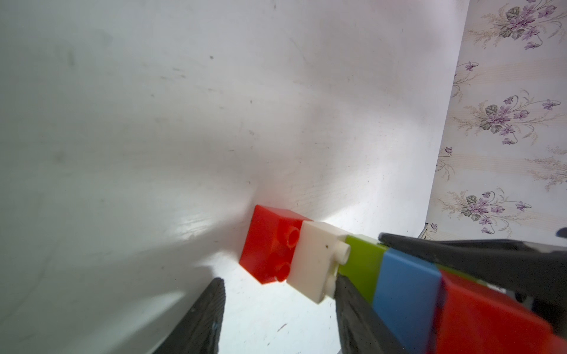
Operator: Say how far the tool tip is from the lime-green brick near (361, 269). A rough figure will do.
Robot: approx. 4 centimeters
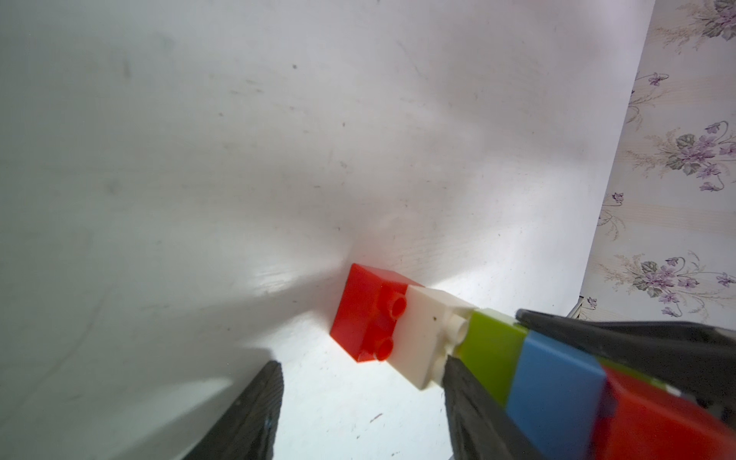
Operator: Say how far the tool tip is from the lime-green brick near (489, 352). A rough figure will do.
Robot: approx. 5 centimeters
